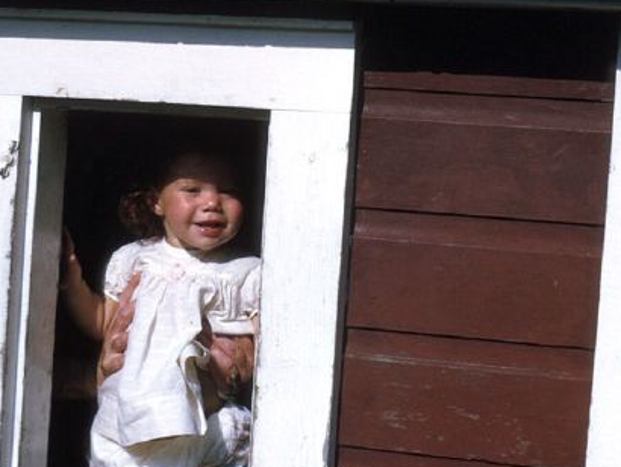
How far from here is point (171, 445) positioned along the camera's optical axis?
3558 millimetres

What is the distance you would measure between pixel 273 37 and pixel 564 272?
0.81m

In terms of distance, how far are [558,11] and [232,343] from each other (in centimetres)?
131

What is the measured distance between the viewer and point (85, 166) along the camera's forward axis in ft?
14.4

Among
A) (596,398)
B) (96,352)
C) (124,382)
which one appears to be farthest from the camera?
(96,352)

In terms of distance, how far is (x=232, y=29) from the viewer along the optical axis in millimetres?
3029

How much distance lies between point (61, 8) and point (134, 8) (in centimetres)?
18

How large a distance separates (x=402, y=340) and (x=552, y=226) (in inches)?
16.0

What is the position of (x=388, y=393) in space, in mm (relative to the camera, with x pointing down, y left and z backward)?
(352, -171, -3041)

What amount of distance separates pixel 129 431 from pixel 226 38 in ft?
3.46

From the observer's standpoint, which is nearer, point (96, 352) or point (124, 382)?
point (124, 382)

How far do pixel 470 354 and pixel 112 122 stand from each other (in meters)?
1.90

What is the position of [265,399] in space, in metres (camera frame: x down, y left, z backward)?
(0.37, 0.10, -3.05)

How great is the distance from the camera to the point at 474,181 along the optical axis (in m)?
2.98

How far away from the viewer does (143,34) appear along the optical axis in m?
3.07

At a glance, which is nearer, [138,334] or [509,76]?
[509,76]

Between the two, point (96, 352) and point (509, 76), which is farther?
point (96, 352)

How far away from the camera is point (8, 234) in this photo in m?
3.14

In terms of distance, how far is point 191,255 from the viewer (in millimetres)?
3790

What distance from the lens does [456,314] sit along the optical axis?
300 cm

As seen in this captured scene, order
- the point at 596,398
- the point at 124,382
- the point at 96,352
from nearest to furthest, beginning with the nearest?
1. the point at 596,398
2. the point at 124,382
3. the point at 96,352

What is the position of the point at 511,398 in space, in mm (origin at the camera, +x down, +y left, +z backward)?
(354, -431, -2993)

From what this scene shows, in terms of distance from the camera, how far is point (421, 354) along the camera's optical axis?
3.02m
